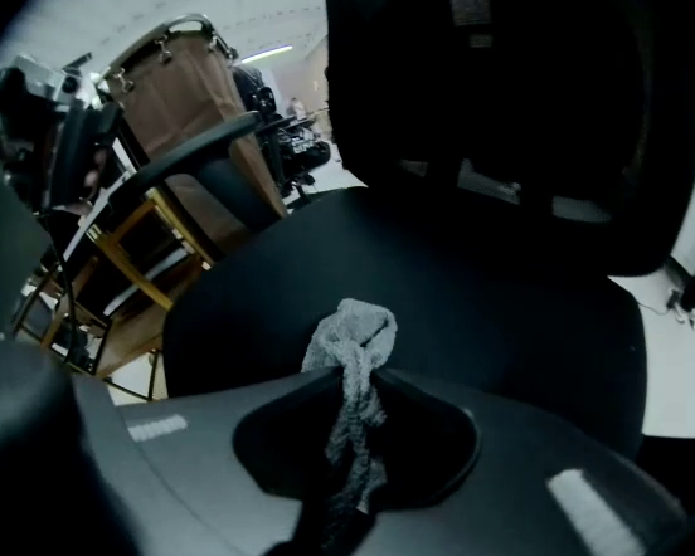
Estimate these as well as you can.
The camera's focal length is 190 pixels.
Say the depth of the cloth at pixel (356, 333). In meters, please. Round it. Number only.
0.11
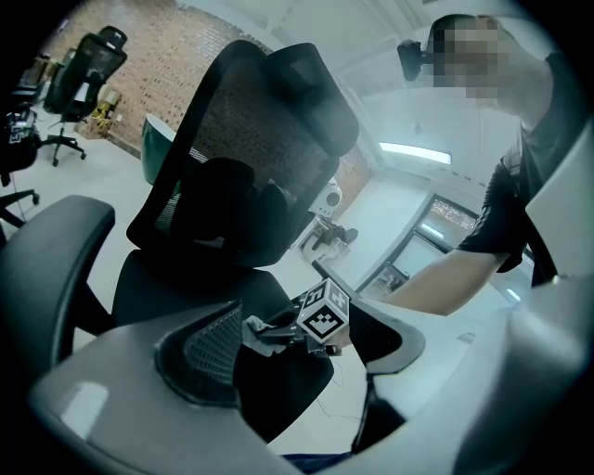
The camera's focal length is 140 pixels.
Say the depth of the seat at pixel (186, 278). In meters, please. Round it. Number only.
0.30
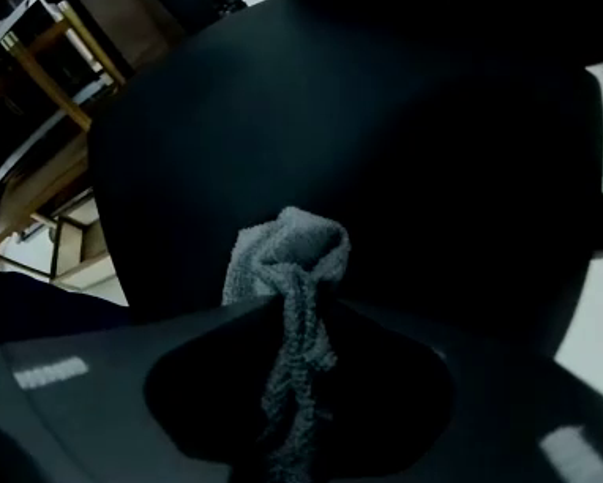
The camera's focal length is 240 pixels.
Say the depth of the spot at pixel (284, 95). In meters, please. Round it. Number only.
0.17
